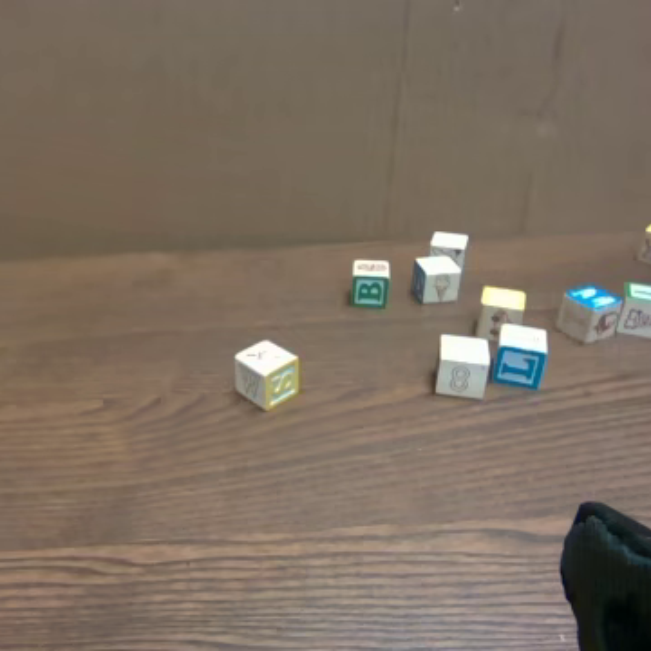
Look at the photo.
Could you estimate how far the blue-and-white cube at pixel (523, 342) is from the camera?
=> 38.3 cm.
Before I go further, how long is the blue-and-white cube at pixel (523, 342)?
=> 4.1 cm.
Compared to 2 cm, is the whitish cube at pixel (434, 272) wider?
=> Yep.
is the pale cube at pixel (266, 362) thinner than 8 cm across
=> Yep.
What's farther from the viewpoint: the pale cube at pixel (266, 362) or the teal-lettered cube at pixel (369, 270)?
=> The teal-lettered cube.
